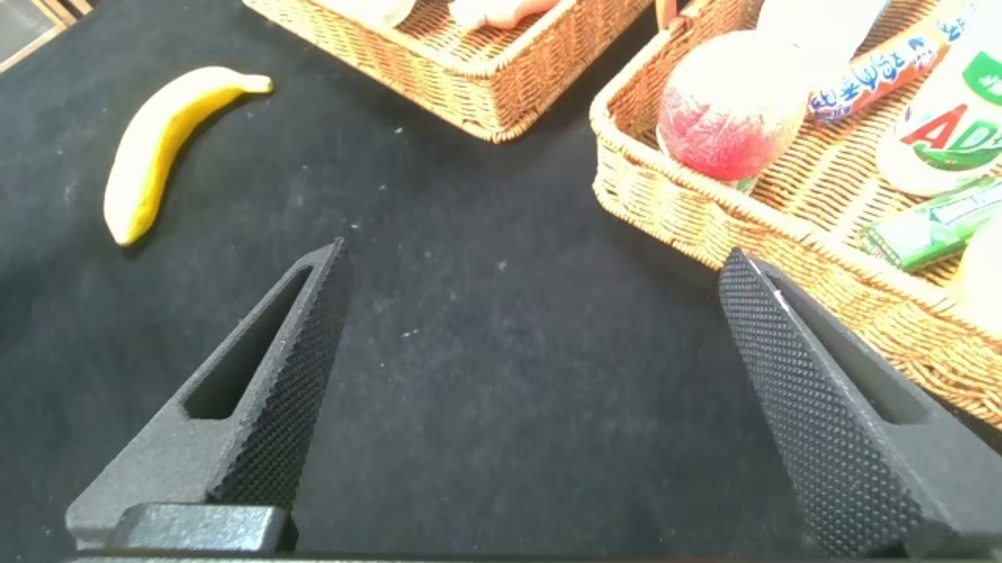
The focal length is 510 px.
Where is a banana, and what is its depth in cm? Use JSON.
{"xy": [210, 86], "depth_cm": 44.4}
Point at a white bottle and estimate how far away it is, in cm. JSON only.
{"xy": [941, 147], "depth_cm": 25.5}
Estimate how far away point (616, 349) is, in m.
0.288
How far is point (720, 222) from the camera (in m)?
0.261
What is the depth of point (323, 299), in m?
0.111
